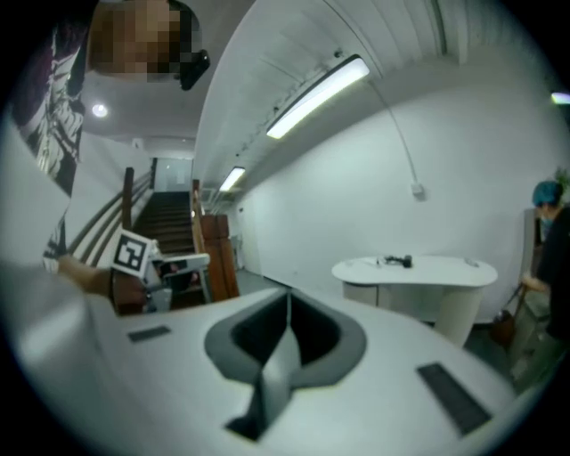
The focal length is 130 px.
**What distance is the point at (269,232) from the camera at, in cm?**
261.7 centimetres

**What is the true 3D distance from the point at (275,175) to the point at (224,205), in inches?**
119.7 inches

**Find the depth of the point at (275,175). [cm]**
230.9 centimetres

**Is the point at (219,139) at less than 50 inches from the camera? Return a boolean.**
false

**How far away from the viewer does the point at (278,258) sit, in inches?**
96.9 inches

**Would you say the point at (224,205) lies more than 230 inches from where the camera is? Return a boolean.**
false

